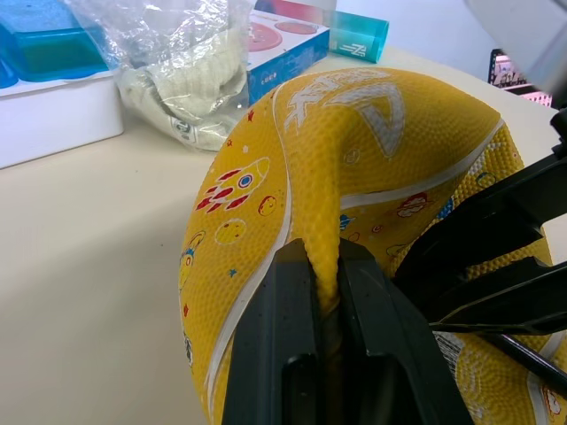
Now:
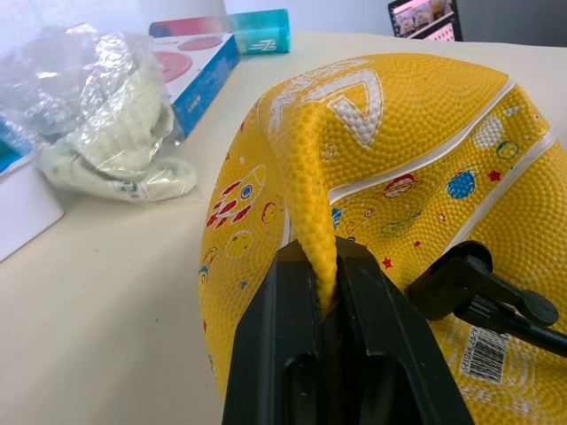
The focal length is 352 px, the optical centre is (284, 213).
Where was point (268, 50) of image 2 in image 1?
[357, 55]
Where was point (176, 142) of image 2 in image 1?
[239, 105]
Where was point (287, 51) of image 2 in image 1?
[374, 62]
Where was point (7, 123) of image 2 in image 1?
[106, 37]
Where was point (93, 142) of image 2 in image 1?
[168, 78]
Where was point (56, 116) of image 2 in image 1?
[146, 44]
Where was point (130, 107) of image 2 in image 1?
[210, 59]
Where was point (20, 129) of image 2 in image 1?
[114, 46]
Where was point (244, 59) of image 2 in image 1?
[331, 56]
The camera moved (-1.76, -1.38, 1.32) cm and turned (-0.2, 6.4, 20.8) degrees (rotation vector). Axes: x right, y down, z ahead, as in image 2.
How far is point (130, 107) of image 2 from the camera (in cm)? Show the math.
Match in image 1: (210, 59)
Lens distortion: small
Corrected for the turn = (210, 59) rotated by (0.2, -6.4, -20.8) degrees = (116, 97)
Disparity in x = 116 − 130 = -14 px
Pixels from centre = 116 − 284 = -168 px
Depth = (focal length × move right − pixels from centre × move ahead) ÷ disparity = (352 × (-1.76) − (-168) × 1.32) ÷ (-14) = (-619.52 − (-221.76)) ÷ (-14) = -397.76 ÷ (-14) = 28.4 cm
